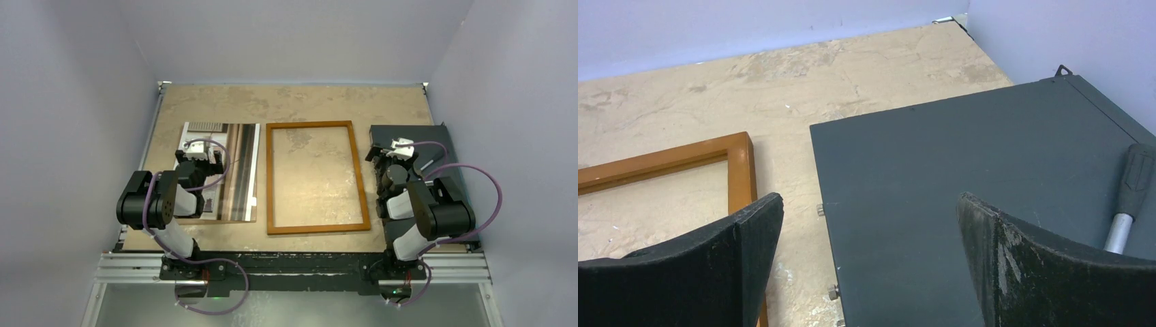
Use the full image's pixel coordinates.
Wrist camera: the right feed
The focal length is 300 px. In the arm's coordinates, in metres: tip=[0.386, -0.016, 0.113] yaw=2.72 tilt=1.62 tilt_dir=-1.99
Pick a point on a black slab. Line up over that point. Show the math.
Black slab: pixel (867, 218)
Where the gripper would land: (875, 254)
Error right in the picture ~ -0.006 m
Error up in the picture ~ 0.027 m
Picture right, in the arm's axes = (cos(yaw), sin(yaw)) = (cos(2.72), sin(2.72)) = (-0.912, 0.409)
Picture up, in the arm's axes = (-sin(yaw), cos(yaw)) = (-0.409, -0.912)
Move = error right * picture right + error up * picture up = -0.006 * (-0.912, 0.409) + 0.027 * (-0.409, -0.912) = (-0.006, -0.027) m
Target = tip + move = (0.386, -0.016) + (-0.006, -0.027) = (0.380, -0.043) m
Distance to move = sqrt((-0.006)**2 + (-0.027)**2) = 0.028 m
Lined up before the move (within 0.02 m)? 0.028 >= 0.02, so no
